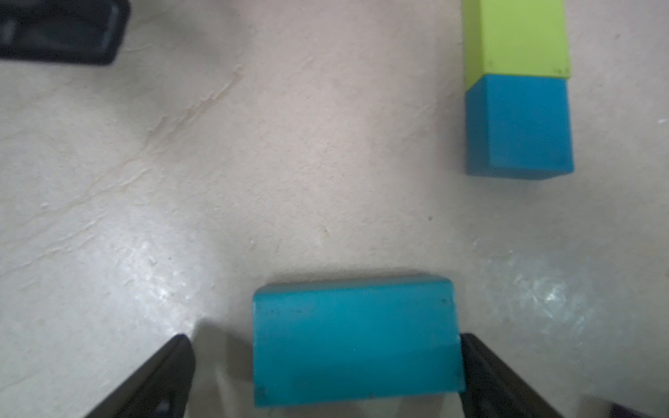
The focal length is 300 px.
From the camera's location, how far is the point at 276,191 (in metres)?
0.108

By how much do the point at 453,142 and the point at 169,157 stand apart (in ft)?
0.346

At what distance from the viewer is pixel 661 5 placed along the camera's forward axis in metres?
0.124

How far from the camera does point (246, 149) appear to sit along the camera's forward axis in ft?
0.355

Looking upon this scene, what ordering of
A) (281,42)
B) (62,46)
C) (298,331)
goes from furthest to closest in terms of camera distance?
(281,42) → (298,331) → (62,46)

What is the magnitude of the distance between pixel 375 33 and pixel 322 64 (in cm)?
2.5

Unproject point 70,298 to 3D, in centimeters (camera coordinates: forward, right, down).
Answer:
(10.0, -8.9, 2.8)

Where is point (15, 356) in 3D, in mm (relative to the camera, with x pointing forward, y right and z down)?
(97, -104, 44)

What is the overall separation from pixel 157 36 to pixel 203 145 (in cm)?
4.6

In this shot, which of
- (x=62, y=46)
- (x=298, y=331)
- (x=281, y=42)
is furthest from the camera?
(x=281, y=42)

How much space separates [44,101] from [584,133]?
0.670ft

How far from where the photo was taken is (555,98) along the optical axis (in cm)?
10.1

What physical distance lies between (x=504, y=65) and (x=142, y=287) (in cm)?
14.2

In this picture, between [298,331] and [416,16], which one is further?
[416,16]

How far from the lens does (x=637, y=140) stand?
0.118 meters

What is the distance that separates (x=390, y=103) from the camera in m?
0.113

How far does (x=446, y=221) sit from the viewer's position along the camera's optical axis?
0.111 metres

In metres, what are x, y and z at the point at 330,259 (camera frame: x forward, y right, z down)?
(0.107, -0.002, 0.016)

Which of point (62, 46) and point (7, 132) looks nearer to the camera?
point (62, 46)

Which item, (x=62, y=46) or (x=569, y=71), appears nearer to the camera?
(x=62, y=46)

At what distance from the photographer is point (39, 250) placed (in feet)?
0.329

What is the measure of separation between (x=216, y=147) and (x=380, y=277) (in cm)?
7.4

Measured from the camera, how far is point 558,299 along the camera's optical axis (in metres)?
0.111
